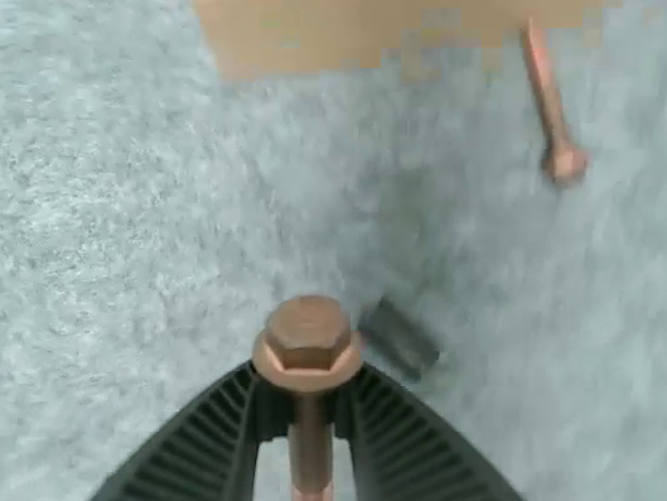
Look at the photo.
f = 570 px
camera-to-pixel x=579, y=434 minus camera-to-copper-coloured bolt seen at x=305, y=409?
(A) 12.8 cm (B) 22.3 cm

A

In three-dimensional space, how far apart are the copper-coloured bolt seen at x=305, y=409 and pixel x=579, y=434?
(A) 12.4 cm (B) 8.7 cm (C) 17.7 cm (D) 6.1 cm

C

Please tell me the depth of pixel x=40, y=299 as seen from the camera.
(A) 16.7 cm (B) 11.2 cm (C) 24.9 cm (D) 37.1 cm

C

